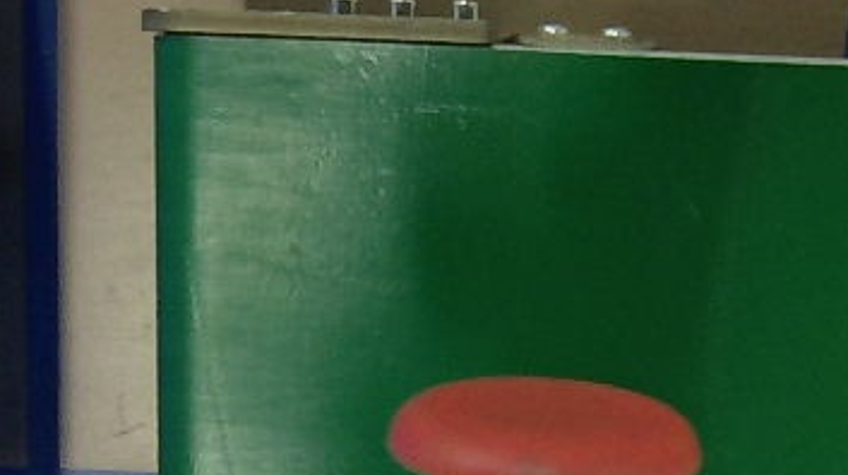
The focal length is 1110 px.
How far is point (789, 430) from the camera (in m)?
0.280
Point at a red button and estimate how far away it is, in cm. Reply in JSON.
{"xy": [544, 437], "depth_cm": 13.4}
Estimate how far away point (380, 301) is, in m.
0.272
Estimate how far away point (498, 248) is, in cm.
27.0
